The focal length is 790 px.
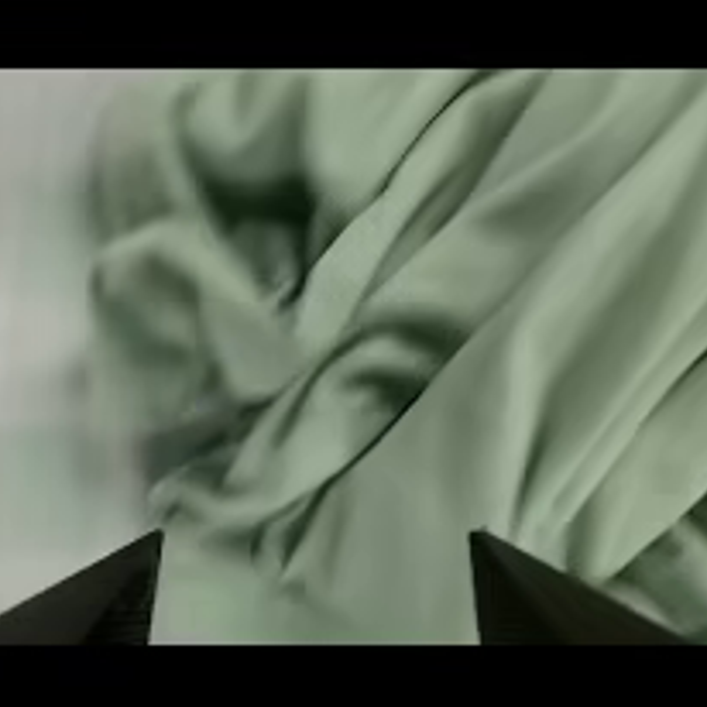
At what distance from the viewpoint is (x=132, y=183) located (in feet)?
0.973

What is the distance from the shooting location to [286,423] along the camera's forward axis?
289 millimetres

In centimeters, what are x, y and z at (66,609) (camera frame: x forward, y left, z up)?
(14.0, 5.3, -4.7)

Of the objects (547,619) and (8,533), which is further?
(8,533)

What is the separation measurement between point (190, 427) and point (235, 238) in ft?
0.243

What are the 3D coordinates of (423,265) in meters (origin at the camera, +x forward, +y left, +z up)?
(0.297, -0.026, 0.032)

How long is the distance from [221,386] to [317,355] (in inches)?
1.49

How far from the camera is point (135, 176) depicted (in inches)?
11.69

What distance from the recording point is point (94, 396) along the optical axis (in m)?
0.286

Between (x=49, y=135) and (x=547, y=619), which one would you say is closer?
(x=547, y=619)

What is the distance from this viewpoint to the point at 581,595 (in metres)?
0.153

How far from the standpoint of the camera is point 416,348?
0.299m

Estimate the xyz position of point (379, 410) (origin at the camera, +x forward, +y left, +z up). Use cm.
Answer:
(29.6, -1.0, -2.1)

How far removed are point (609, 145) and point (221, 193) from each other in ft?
0.468

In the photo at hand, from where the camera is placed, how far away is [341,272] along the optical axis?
0.296 meters

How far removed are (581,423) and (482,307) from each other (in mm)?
55

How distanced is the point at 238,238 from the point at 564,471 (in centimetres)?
14.8

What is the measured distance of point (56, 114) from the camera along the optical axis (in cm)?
29.5

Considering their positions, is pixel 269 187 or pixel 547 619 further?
pixel 269 187

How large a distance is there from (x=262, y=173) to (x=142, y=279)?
0.199ft

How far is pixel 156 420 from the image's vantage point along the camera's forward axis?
11.39 inches
